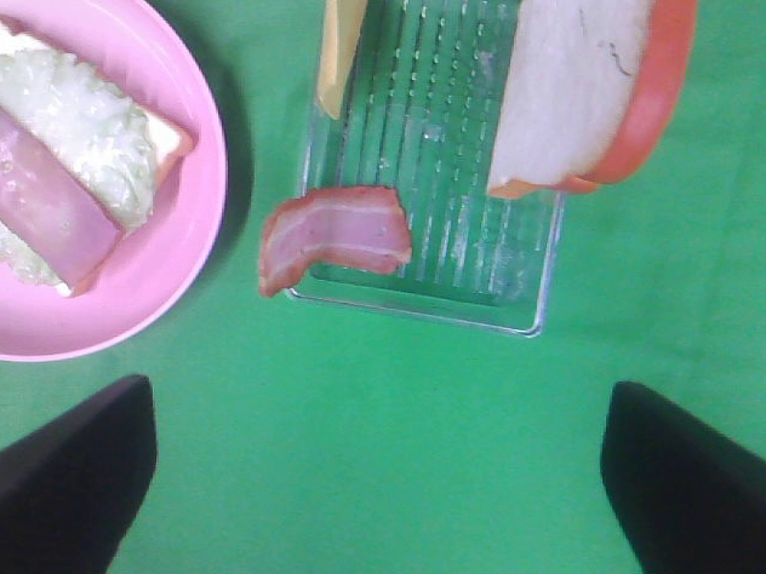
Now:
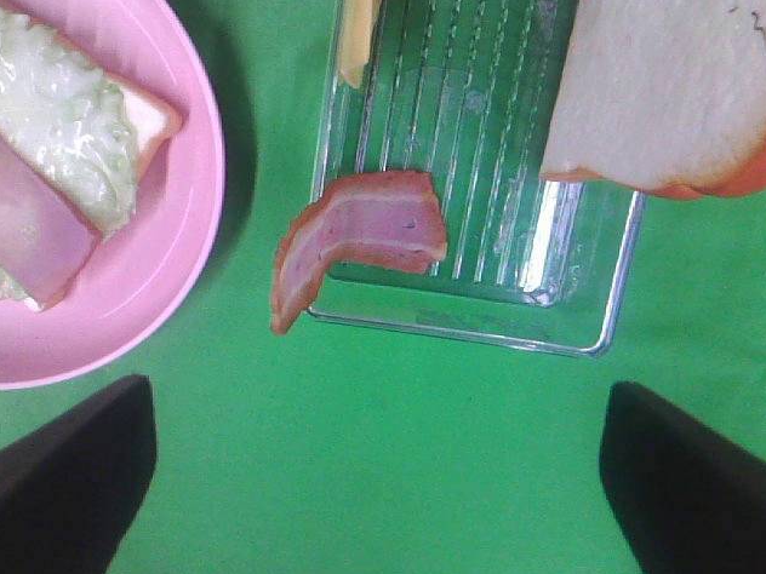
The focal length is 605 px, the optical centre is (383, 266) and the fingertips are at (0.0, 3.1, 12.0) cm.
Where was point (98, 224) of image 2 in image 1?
[122, 222]
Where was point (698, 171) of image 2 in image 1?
[582, 163]
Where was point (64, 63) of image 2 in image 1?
[102, 92]
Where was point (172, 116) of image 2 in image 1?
[186, 138]
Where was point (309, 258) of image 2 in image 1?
[292, 246]
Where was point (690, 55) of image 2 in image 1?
[577, 80]
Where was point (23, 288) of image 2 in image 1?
[57, 274]
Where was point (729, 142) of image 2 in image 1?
[598, 137]
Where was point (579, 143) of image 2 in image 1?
[512, 160]
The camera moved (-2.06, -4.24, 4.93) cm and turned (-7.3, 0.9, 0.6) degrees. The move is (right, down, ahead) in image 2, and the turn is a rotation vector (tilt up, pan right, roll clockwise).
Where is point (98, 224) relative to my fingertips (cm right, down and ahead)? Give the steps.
In image 1: (122, 222)
Lens distortion: small
Without the rotation = (122, 222) rotated by (7.3, -0.9, -0.6) degrees = (105, 146)
Parallax in y = 146 - 224 = -78 px
Pixels from centre = 146 - 266 = -120 px
Depth = (focal length × move down - pixels from centre × move ahead) / parallax = (605 × (-4.24) - (-120) × 4.93) / (-78) = (-2565.2 - (-591.6)) / (-78) = -1973.6 / (-78) = 25.3 cm
Right of the camera ≈ -11.8 cm
Down from the camera ≈ -1.7 cm
From the fingertips = (right, down, depth) - fingertips = (-11.8, -1.7, 25.3) - (0.0, 3.1, 12.0) = (-11.8, -4.8, 13.3) cm
Is that point where the fingertips would close? no
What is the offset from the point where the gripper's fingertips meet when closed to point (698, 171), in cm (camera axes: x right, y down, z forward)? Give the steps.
In image 1: (582, 163)
Lens distortion: small
Without the rotation = (582, 163) rotated by (7.3, -0.9, -0.6) degrees = (576, 80)
Parallax in x = 576 - 698 = -122 px
Pixels from centre = 576 - 383 = 193 px
Depth = (focal length × move right - pixels from centre × move ahead) / parallax = (605 × (-2.06) - 193 × 4.93) / (-122) = (-1246.3 - 951.49) / (-122) = -2197.79 / (-122) = 18.0 cm
Right of the camera = (x - centre x) × depth / focal length = (698 - 383) × 18.0 / 605 = 9.4 cm
Down from the camera = (y - centre y) × depth / focal length = (171 - 266) × 18.0 / 605 = -2.8 cm
From the fingertips = (right, down, depth) - fingertips = (9.4, -2.8, 18.0) - (0.0, 3.1, 12.0) = (9.4, -5.9, 6.0) cm
Is that point where the fingertips would close? no
